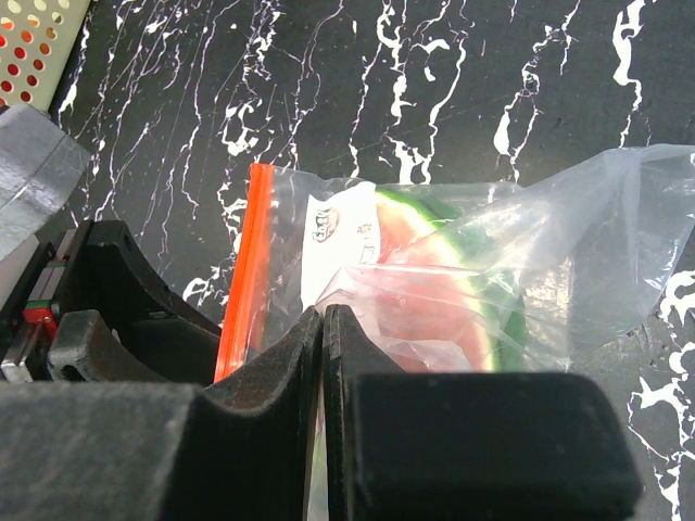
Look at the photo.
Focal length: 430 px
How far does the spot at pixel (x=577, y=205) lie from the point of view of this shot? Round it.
23 centimeters

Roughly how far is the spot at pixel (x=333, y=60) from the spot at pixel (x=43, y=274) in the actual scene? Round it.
23 centimeters

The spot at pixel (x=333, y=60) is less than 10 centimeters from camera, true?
Nope

